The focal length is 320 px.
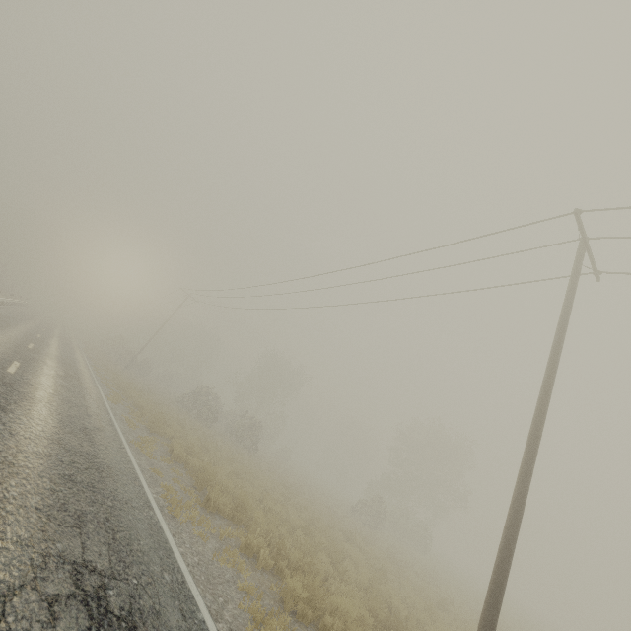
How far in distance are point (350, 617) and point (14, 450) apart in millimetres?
7285

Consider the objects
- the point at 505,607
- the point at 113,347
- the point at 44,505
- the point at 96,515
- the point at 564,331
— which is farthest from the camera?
the point at 113,347

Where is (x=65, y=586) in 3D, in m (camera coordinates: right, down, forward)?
(-2.69, 2.92, 3.40)

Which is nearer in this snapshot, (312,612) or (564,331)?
(312,612)

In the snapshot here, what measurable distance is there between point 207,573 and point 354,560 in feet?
29.1

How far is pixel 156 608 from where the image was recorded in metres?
3.92

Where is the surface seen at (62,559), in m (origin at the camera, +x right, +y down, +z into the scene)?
(-2.99, 2.89, 3.73)

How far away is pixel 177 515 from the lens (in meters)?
7.35

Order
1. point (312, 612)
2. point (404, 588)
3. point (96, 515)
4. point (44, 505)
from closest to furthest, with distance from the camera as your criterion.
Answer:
point (44, 505)
point (96, 515)
point (312, 612)
point (404, 588)

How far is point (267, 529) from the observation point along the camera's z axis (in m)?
9.80

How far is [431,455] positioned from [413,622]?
3469 centimetres

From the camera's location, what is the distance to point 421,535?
3186 cm

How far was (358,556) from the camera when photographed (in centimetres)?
1241

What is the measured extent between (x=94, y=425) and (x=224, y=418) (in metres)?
33.3

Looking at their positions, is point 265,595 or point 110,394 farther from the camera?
point 110,394

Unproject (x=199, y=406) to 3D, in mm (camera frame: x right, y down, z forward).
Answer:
(-11423, 8993, 31109)

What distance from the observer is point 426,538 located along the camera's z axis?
31.1m

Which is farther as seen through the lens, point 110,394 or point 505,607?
point 505,607

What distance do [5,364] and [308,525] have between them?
1290 cm

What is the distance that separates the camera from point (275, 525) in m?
10.5

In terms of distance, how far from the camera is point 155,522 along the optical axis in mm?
6160
